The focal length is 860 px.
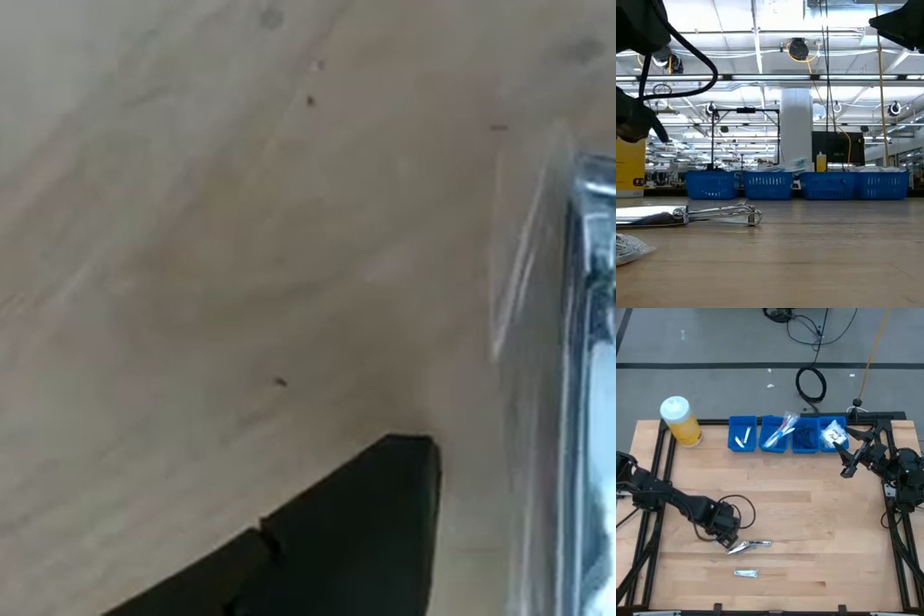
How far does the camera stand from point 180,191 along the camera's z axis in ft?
0.285

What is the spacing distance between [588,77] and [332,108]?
0.94 inches

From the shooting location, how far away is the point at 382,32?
0.077 m

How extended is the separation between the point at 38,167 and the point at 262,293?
0.078 feet

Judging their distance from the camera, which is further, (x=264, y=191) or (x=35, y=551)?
(x=35, y=551)

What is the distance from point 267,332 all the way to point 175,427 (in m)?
0.016

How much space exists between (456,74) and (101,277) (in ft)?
0.135

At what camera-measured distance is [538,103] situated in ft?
0.254

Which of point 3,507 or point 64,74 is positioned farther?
point 3,507

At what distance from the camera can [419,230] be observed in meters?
0.084

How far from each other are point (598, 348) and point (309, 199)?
0.034 metres

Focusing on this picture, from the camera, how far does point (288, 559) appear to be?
70 mm

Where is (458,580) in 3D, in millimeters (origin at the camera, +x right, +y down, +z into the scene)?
(19, 33, 103)

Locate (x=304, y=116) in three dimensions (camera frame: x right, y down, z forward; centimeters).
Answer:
(0.0, -1.8, 8.2)

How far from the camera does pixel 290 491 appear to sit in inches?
3.97

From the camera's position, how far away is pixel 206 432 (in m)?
0.098

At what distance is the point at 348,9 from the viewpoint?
0.077 metres

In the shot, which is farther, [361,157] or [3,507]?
[3,507]

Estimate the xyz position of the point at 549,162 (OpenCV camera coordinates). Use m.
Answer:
(0.023, -0.014, 0.080)

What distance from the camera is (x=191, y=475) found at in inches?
3.97
